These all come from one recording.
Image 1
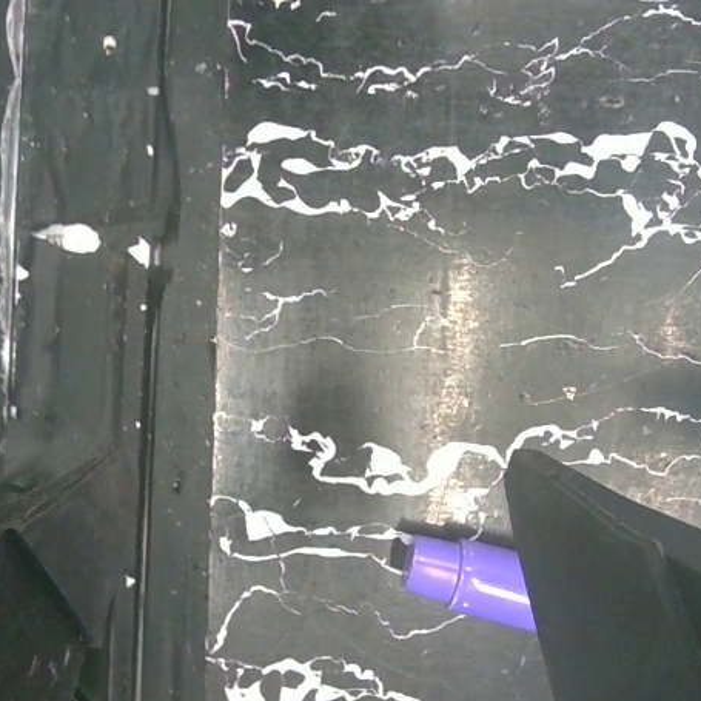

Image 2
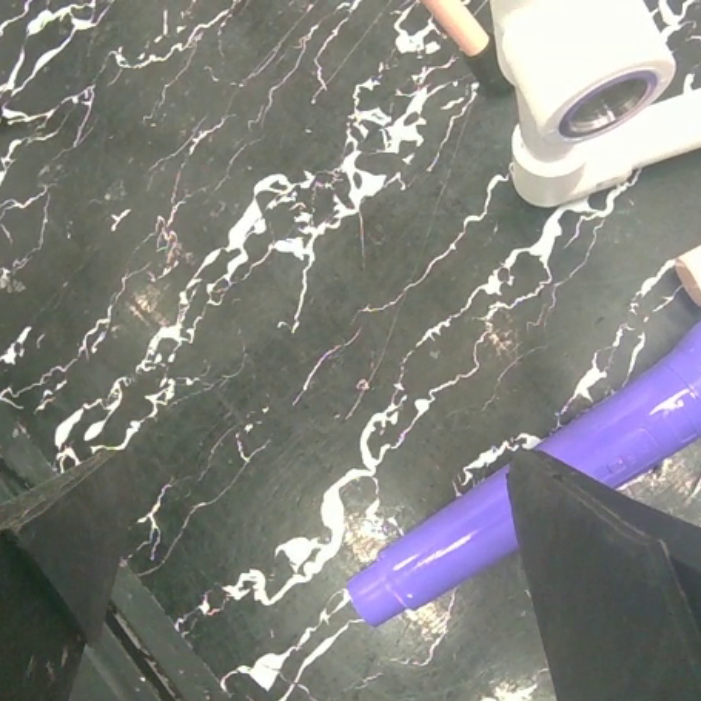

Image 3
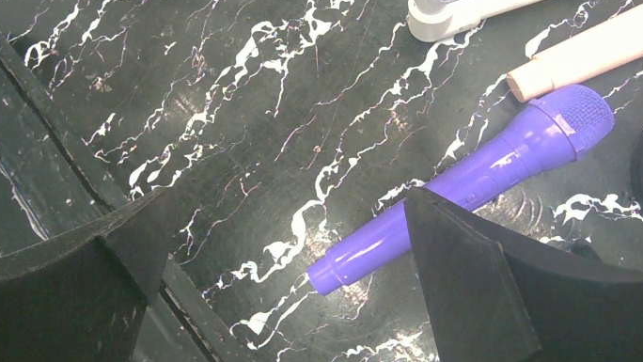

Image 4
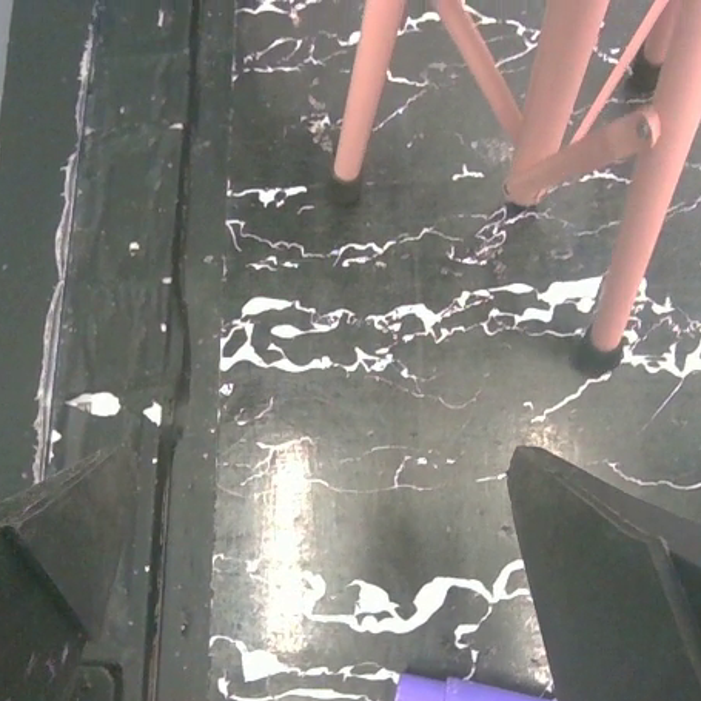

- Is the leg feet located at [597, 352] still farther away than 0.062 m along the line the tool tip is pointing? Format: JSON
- {"value": true}
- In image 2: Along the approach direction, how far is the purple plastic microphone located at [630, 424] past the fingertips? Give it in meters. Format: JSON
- {"value_m": 0.078}
